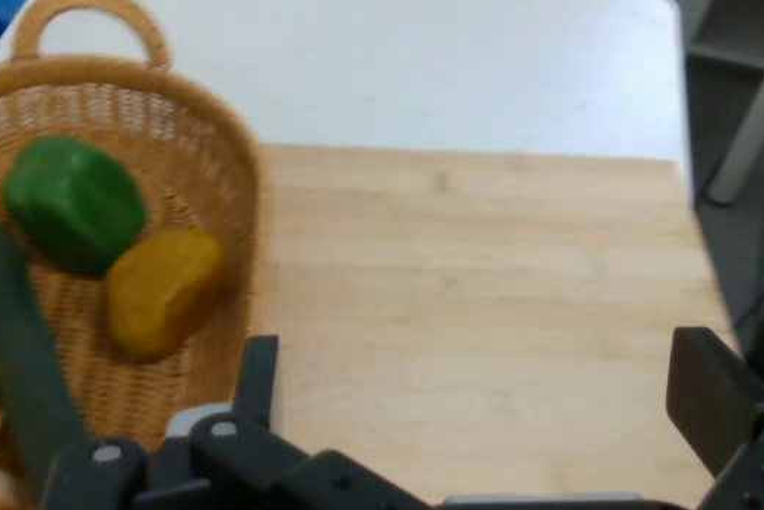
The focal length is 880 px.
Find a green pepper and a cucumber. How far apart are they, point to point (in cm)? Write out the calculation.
Green pepper: at (76, 202), depth ≈ 54.5 cm
Cucumber: at (15, 338), depth ≈ 50.1 cm
Offset across the image ≈ 8.2 cm
Depth offset = 54.5 − 50.1 = 4.4 cm
Total distance = √(offset across the image² + depth offset²) = √(8.2² + 4.4²) = 9.3 cm
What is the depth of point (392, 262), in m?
0.628
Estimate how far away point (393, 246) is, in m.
0.637
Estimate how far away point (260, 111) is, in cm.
73.9
